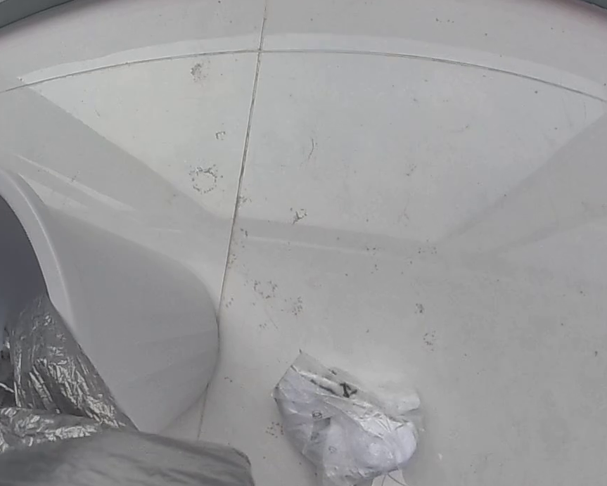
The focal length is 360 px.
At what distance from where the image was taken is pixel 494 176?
1.148 ft

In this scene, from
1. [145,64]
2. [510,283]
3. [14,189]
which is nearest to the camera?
[14,189]

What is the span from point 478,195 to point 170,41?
1.240ft

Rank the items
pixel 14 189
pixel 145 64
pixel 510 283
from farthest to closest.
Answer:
pixel 145 64 > pixel 510 283 > pixel 14 189

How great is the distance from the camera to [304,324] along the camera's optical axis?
339mm

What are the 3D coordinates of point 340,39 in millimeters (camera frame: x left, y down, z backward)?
(-48, -218, -390)

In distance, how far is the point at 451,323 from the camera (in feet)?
1.081

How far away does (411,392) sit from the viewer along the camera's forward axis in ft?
1.051

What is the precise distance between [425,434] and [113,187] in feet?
1.363

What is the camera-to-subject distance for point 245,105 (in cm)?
38.6

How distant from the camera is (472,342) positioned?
1.064 ft

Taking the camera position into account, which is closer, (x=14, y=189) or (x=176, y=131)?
(x=14, y=189)

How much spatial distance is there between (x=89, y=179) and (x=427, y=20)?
16.57 inches

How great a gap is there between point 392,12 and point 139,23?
304 millimetres

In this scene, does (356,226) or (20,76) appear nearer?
(356,226)

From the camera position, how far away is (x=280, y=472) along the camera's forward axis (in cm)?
31.4

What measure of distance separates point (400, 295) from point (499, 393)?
0.426 ft

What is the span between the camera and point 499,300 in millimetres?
329

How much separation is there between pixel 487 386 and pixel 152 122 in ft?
1.432

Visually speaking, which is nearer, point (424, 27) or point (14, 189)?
point (14, 189)

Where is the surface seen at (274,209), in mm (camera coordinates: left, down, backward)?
(27, -32, -361)

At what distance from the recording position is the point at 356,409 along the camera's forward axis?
26.4 centimetres

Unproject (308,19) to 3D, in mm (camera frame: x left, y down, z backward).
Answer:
(-17, -249, -399)
